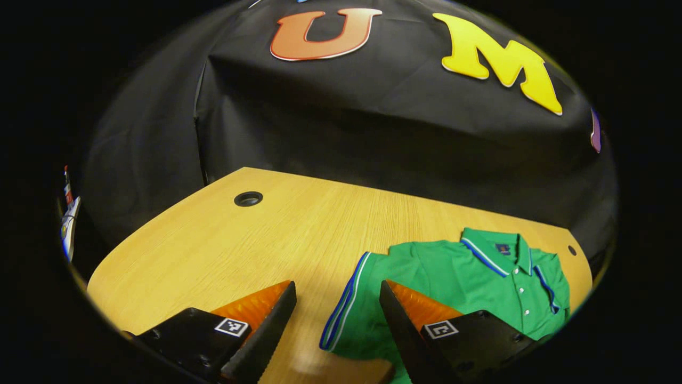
Operator: Give me the range from the camera to the desk seen at column 213, row 251.
A: 9.4 cm
B: 31.5 cm
C: 17.2 cm
Robot: C
Operator: Which one is less deep in the scene, the spot at column 352, row 138 or the spot at column 403, row 126?
A: the spot at column 403, row 126
B: the spot at column 352, row 138
Robot: A
Operator: the depth at the spot at column 394, row 272?
A: 16.5 cm
B: 7.5 cm
C: 3.4 cm
D: 1.6 cm
Robot: A
Operator: How far is the spot at column 237, row 90 from where the picture was taken?
A: 16.9 cm
B: 33.3 cm
Robot: B
Operator: What's the distance from my viewpoint to the spot at column 279, row 266?
A: 10.8 cm
B: 17.4 cm
C: 6.7 cm
D: 28.0 cm
Robot: B
Operator: How much distance separates the camera from the spot at column 288, row 239?
A: 12.3 cm
B: 21.5 cm
Robot: B
Operator: How far does the camera sit from the spot at column 267, row 310?
A: 8.1 cm
B: 17.5 cm
Robot: A
Operator: Any idea how far the spot at column 394, row 272 is from the desk seen at column 213, row 251?
A: 12.0 cm
B: 6.3 cm
C: 23.0 cm
D: 3.3 cm
Robot: C
